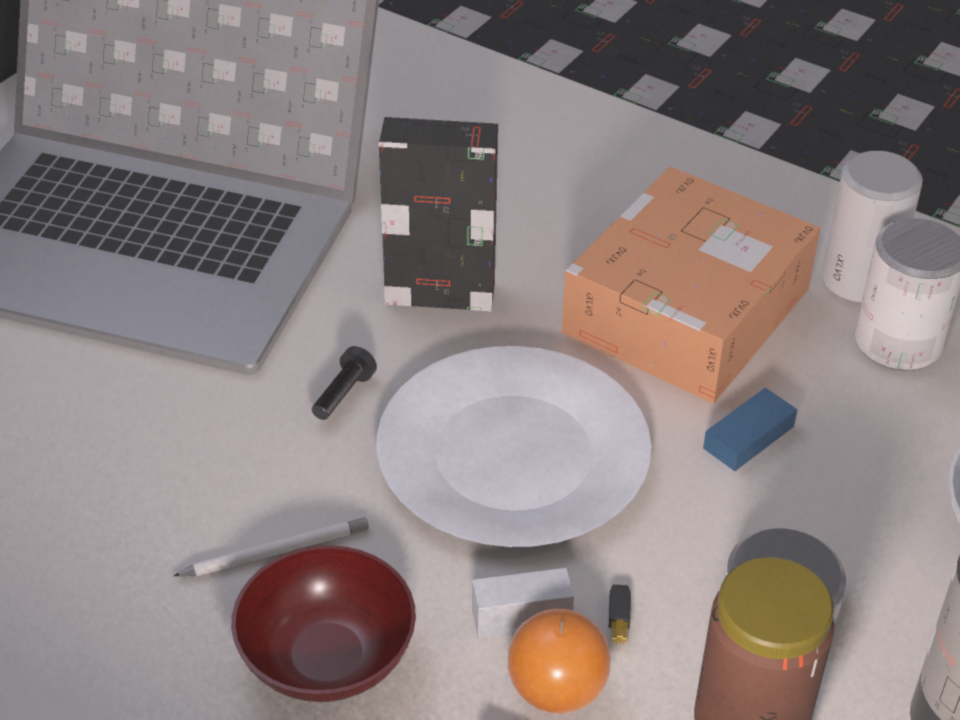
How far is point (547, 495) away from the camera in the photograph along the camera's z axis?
1.288 meters

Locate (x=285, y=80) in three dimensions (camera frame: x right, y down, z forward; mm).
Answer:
(-177, -254, 1516)

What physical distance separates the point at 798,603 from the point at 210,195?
728 mm

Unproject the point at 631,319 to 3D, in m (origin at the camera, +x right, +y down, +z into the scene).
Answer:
(0.124, -0.033, 1.364)

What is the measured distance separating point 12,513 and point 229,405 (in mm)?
193

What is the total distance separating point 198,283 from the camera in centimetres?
144.9

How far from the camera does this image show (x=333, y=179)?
153.0 centimetres

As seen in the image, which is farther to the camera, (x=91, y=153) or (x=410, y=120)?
(x=91, y=153)

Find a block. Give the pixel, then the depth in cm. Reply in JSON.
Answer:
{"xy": [517, 599], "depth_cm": 117.5}

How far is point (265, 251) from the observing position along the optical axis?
4.852 ft

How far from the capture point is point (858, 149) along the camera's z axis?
120.68 inches

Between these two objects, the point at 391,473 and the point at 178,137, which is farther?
the point at 178,137

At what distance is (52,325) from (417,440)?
1.116 feet

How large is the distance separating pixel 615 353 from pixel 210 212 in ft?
1.312

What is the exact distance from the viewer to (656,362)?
137.6cm

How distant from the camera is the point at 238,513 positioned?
127.7cm

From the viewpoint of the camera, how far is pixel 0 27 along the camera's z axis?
1.651 metres

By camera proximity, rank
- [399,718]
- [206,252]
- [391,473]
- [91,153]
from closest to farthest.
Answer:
1. [399,718]
2. [391,473]
3. [206,252]
4. [91,153]
